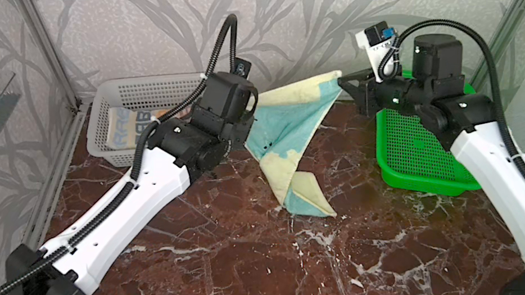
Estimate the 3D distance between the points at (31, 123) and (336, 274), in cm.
84.4
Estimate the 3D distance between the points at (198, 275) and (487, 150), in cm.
62.6
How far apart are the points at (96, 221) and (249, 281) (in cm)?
51.5
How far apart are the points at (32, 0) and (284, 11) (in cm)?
61.7
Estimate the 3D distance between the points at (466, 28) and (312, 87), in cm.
27.3
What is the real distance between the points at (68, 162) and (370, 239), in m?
0.80
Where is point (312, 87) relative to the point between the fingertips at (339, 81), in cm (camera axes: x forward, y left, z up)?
0.0, 5.2, -1.3
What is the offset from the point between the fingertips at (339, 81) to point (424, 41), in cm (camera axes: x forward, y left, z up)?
-18.5, -8.5, 3.2
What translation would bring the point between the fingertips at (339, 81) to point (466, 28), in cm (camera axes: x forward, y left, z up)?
-15.4, -16.1, 5.9
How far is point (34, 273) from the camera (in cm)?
41.4
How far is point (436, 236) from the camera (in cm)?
96.4
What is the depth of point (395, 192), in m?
1.04
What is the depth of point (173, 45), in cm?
113.6
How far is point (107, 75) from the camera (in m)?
1.21
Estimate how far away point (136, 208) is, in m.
0.48
